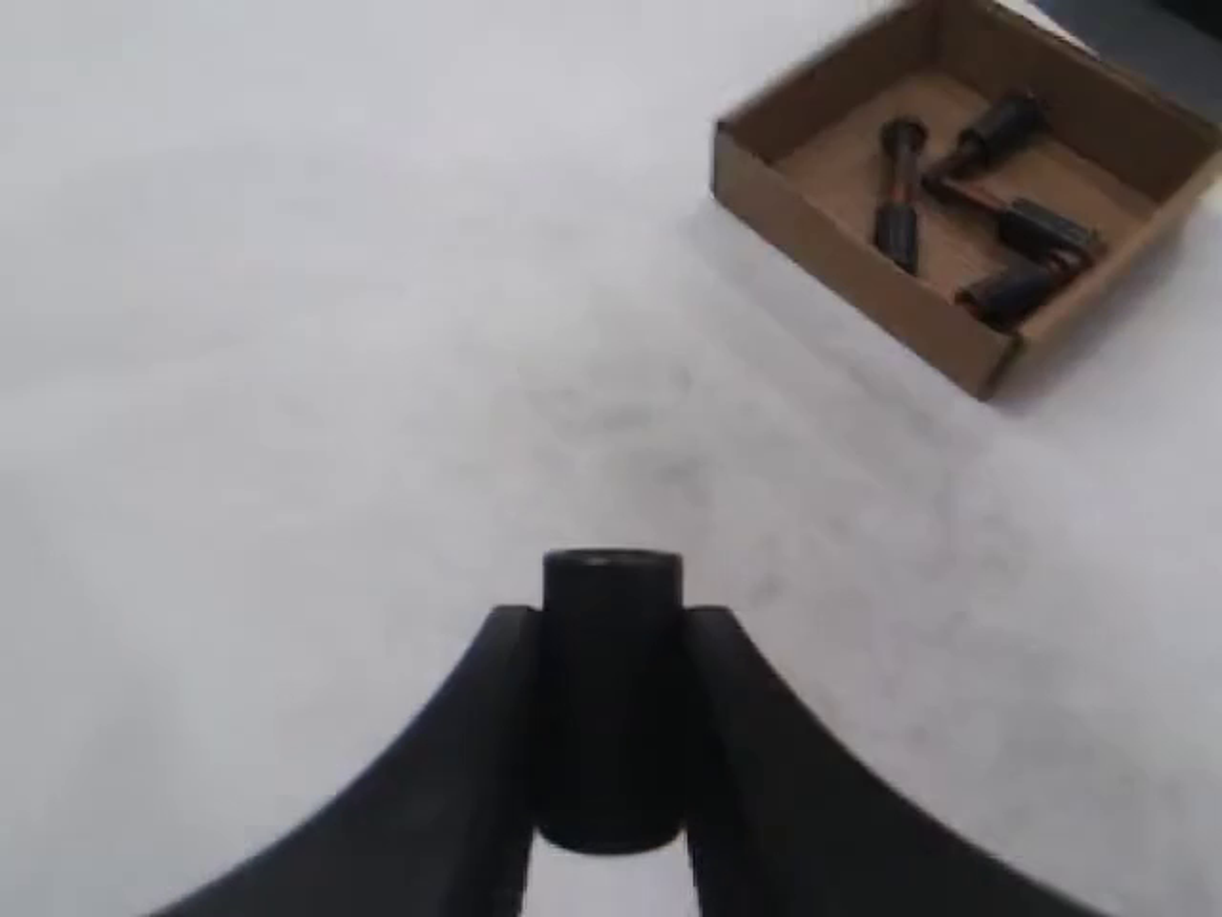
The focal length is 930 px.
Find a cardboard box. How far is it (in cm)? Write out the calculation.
Pixel: (1127, 161)
Endpoints: (821, 54), (1116, 278)
Span in the image = sqrt((1116 - 821)^2 + (278 - 54)^2) = 370 px
Physical span: about 16.0 cm
Distance from the camera = focal length * physical span / span in the image = 930 * 16.0 / 370 = 40.2 cm
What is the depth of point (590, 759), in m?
0.107
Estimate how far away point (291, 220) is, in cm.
41.6
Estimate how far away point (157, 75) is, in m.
0.467
